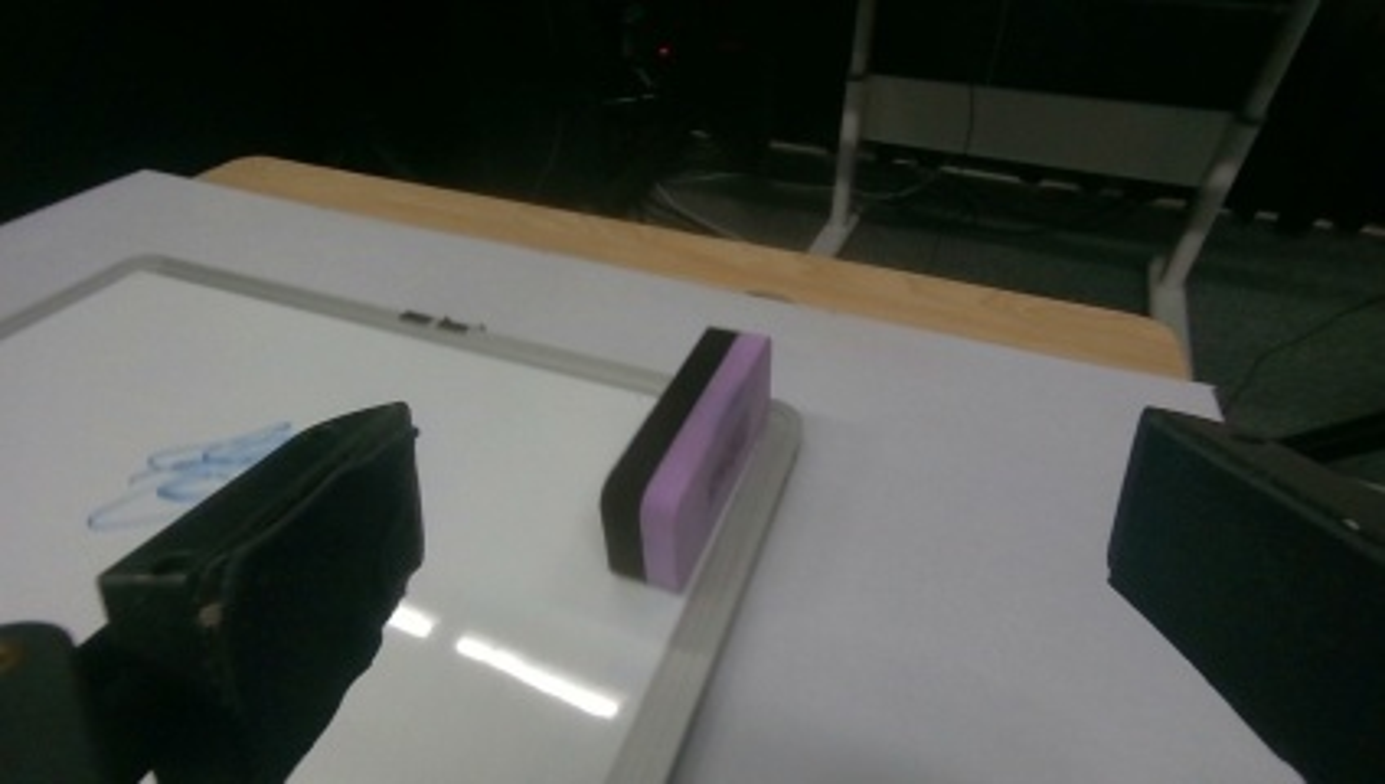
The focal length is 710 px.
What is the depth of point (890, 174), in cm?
208.0
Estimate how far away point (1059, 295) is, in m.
1.57
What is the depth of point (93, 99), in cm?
98.6
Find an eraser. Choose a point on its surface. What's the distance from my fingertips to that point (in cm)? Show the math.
Where the fingertips would meet: pixel (747, 433), depth ≈ 11.2 cm
Eraser: pixel (694, 449), depth ≈ 24.9 cm
Ahead = object depth - fingertip depth = 24.9 - 11.2 = 13.7 cm
Right of the fingertips ≈ -0.8 cm
Down from the fingertips ≈ 1.4 cm
Total distance = √(ahead² + right² + down²) = √(13.7² + (-0.8)² + 1.4²) = 13.8 cm
